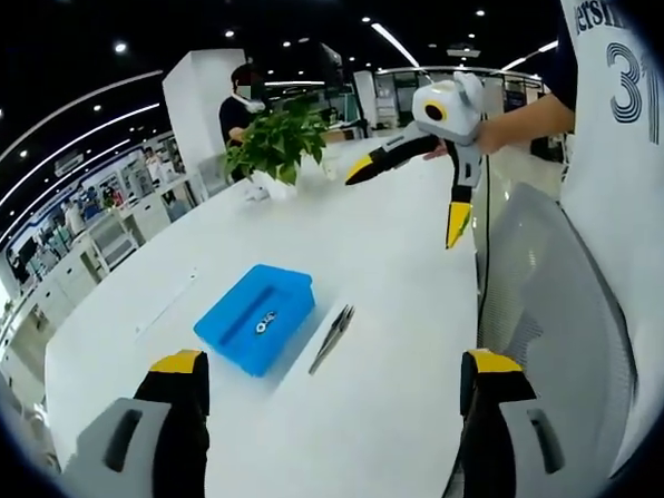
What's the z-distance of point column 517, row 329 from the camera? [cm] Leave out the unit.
22.0
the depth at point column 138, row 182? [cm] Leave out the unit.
233.8
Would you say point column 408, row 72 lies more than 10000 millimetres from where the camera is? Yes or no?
no
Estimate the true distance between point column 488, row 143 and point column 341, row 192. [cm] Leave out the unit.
57.2
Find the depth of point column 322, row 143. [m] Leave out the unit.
0.748
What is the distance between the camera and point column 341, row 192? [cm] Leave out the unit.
77.1
